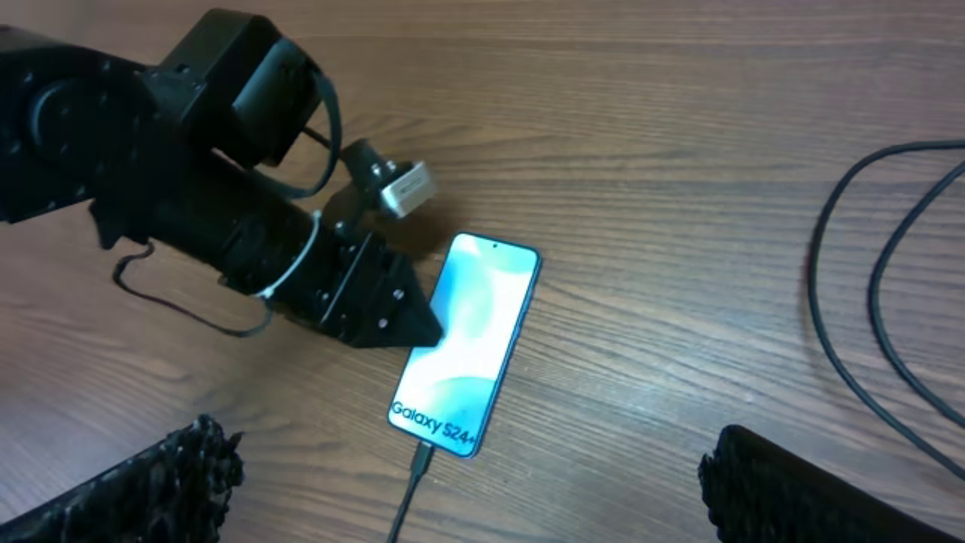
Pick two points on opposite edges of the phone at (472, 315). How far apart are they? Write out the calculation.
Real size ≈ 15.7 cm
Edges: (429, 442), (499, 239)
Apparent size = √((499 - 429)² + (442 - 239)²) = 215 px
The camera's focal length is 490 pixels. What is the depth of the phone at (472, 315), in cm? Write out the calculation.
Distance from the camera = focal length · real size / apparent size = 490 · 15.7 / 215 = 35.8 cm
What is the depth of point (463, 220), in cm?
40.4
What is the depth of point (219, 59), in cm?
23.5
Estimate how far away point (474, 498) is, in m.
0.336
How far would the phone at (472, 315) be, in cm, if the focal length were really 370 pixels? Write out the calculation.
Distance from the camera = focal length · real size / apparent size = 370 · 15.7 / 215 = 27.0 cm
